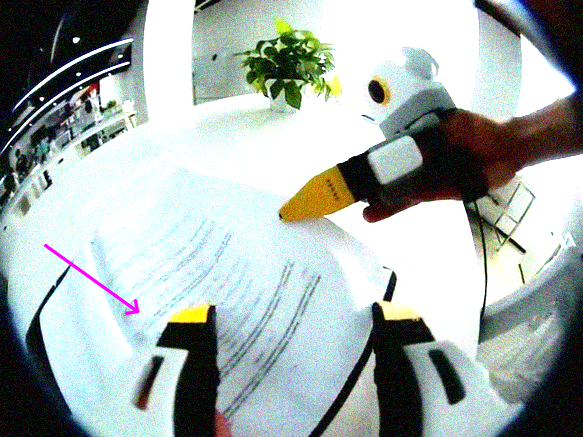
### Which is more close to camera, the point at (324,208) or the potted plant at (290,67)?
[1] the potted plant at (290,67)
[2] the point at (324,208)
[2] the point at (324,208)

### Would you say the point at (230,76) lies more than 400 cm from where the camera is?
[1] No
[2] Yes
[1] No

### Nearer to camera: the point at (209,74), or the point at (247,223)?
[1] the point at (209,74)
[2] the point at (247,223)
[2] the point at (247,223)

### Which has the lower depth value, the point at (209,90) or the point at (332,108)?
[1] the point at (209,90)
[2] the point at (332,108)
[2] the point at (332,108)

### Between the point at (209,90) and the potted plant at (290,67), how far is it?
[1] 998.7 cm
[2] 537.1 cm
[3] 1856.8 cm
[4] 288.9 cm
[4] 288.9 cm

